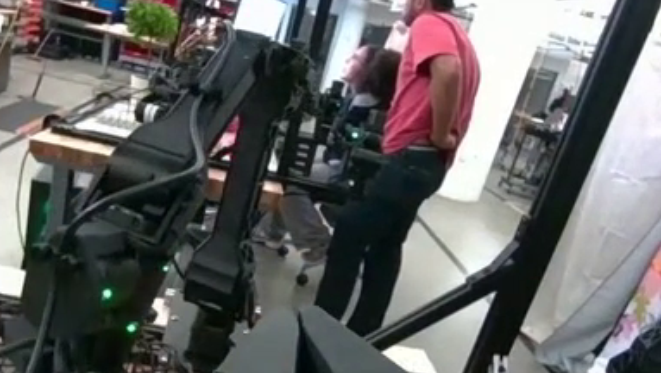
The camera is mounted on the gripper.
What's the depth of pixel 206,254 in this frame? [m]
Roughly 0.661 metres

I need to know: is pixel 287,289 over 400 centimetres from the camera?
No

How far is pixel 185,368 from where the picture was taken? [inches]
Roughly 25.4 inches

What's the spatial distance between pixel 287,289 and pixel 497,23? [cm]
Roughly 326.2 centimetres

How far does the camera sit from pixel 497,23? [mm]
Roughly 5072 millimetres

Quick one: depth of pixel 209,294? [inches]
Roughly 26.3 inches

